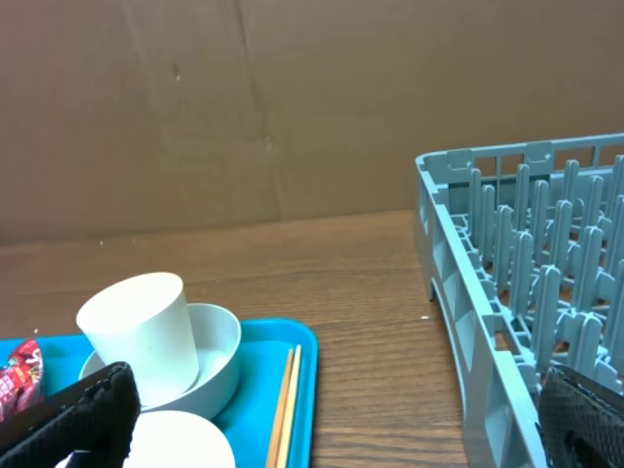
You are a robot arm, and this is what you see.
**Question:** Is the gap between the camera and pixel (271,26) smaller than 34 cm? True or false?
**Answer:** False.

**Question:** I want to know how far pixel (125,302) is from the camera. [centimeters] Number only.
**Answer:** 32.7

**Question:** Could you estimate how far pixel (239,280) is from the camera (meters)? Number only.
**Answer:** 0.507

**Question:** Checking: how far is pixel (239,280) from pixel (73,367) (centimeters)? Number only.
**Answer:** 18.5

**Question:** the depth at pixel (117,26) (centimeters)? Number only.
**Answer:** 54.6

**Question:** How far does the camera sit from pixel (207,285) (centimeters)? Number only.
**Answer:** 50.7

